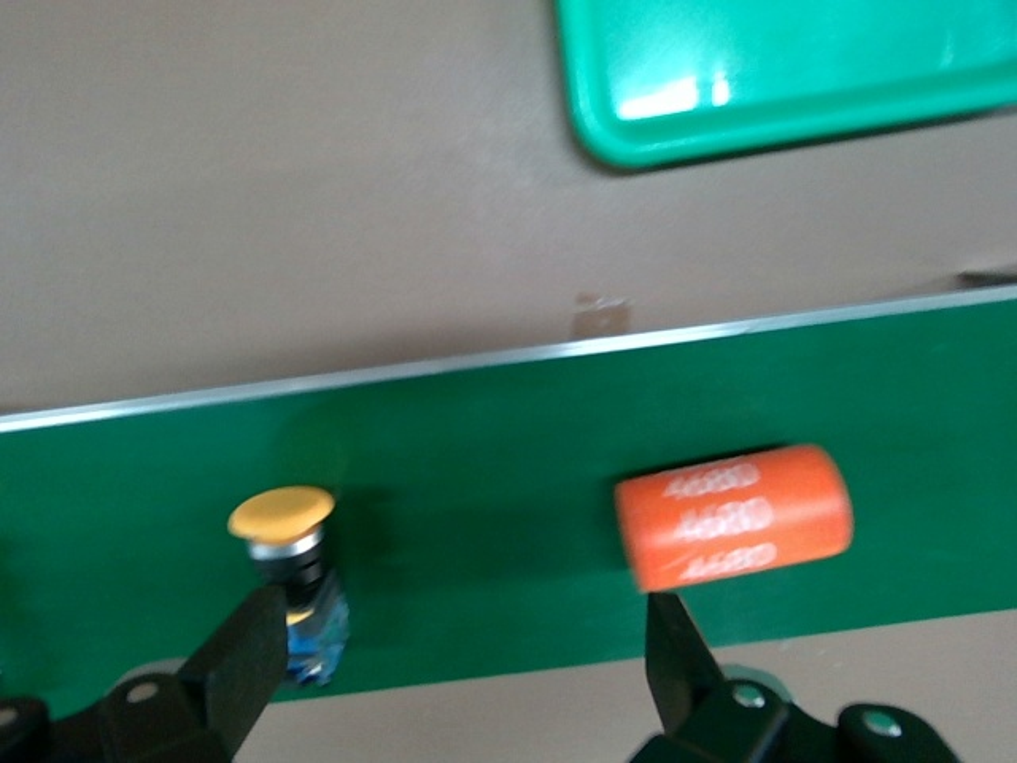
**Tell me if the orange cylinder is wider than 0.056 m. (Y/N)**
N

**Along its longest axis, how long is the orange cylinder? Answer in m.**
In the real world, the longest dimension of the orange cylinder is about 0.088 m.

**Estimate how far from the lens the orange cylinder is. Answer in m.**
The camera is separated from the orange cylinder by 0.232 m.

